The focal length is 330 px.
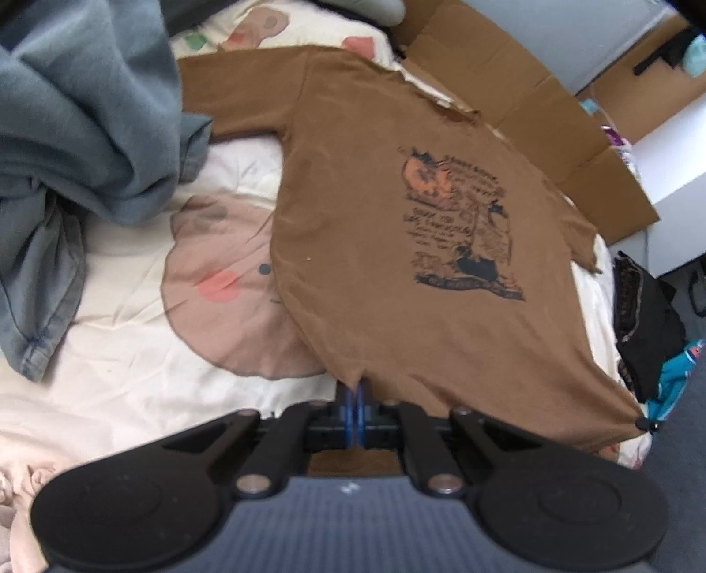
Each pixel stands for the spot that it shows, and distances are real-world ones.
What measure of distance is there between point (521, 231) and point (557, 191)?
27.9 cm

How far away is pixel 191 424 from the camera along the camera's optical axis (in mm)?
209

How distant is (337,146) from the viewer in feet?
1.165

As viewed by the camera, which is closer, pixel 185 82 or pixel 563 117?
pixel 185 82

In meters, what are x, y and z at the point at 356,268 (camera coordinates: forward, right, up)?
(0.312, 0.005, 0.037)

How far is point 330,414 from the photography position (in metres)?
0.103

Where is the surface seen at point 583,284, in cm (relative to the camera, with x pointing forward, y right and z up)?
(52.3, 46.1, 4.4)

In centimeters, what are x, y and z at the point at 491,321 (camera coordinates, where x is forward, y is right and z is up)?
(36.4, 16.8, -1.7)

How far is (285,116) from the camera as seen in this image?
0.326 metres

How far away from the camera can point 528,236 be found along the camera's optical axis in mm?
475

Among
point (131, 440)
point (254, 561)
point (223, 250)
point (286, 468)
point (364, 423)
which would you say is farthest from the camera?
point (223, 250)

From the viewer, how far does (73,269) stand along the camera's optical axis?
18.5 cm

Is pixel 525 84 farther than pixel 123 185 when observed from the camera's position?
Yes

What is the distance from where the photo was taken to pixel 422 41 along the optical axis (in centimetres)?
56.0

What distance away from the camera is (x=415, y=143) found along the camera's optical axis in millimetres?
431

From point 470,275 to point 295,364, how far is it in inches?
9.48

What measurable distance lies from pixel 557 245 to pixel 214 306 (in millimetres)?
569

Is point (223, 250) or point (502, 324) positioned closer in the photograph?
point (223, 250)

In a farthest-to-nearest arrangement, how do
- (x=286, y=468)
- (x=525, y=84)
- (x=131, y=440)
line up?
(x=525, y=84)
(x=131, y=440)
(x=286, y=468)

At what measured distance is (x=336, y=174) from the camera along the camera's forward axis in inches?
13.39

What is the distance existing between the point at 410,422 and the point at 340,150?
0.348 meters

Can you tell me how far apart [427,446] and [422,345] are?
0.245 metres

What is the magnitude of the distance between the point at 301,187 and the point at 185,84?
22.3cm
